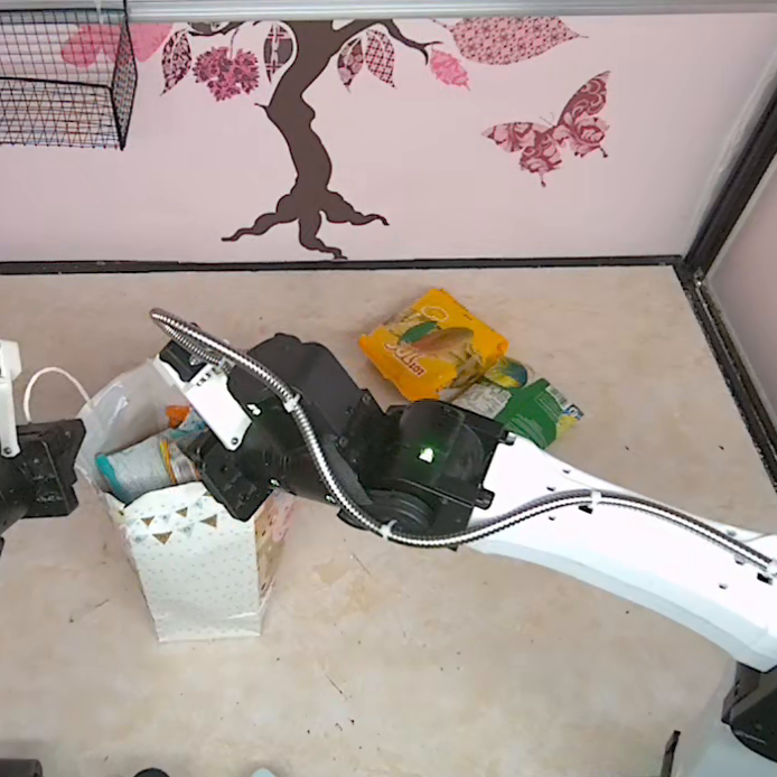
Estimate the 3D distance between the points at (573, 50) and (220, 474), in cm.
75.8
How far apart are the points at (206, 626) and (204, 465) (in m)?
0.349
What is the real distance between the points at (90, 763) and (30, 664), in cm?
12.3
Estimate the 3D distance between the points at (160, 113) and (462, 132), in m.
0.412
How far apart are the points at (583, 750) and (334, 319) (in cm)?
61.6
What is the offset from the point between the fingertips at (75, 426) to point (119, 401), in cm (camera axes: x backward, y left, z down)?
-8.9, -2.1, -1.5
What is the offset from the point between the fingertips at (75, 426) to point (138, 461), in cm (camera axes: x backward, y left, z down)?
-7.9, -4.1, 4.3
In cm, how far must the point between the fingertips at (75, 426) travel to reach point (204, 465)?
17.3
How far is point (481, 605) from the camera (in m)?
0.908
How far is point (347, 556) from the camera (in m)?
0.941
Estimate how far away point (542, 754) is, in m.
0.809
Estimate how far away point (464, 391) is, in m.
1.060
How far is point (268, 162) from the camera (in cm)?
114.6
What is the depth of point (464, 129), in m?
1.115
